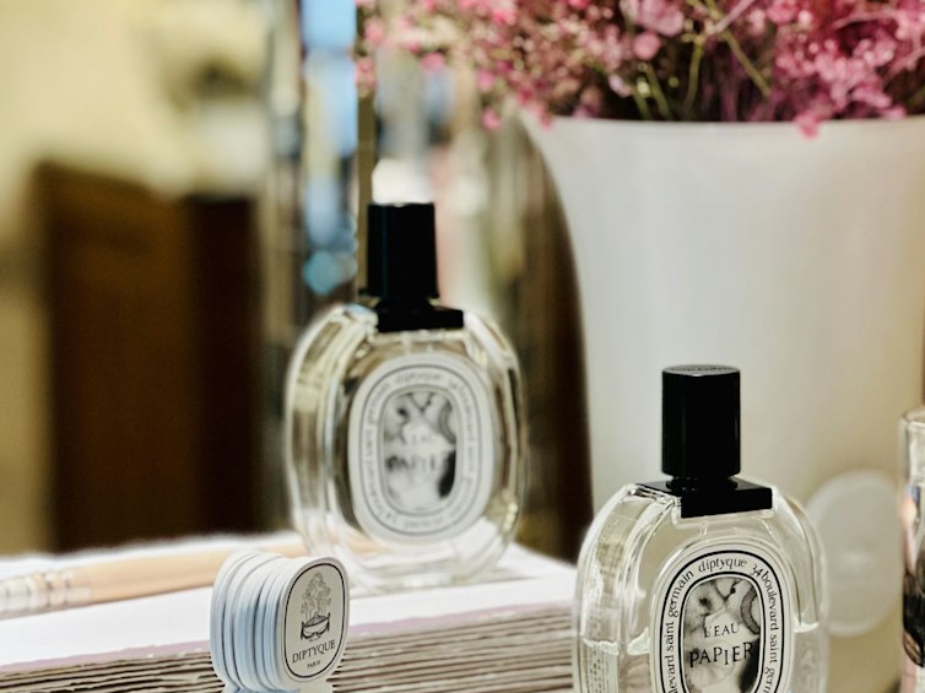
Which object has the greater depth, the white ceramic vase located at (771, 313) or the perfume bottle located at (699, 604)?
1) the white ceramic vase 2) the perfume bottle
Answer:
1) the white ceramic vase
